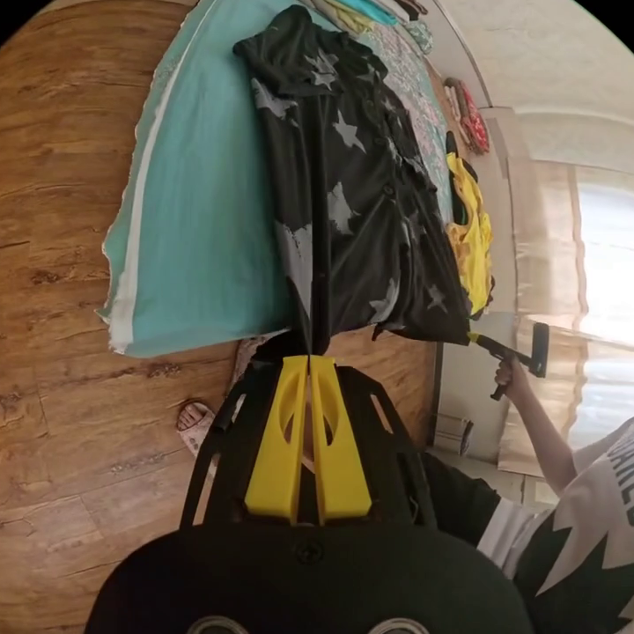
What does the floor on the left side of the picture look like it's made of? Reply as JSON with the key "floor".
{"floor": "brown wood planks"}
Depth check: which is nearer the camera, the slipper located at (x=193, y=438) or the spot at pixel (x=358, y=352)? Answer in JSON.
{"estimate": "slipper located at (x=193, y=438)"}
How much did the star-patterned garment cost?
I can't tell its price from the photo.
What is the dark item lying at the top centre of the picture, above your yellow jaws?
It is a black button-up garment with grey stars on it.
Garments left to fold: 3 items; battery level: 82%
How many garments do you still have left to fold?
3 items
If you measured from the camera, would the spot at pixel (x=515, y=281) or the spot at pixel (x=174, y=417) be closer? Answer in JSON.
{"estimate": "spot at pixel (x=174, y=417)"}
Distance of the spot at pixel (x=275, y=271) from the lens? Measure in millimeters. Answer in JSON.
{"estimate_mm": 244}
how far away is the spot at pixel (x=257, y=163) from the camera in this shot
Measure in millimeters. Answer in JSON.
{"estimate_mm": 226}
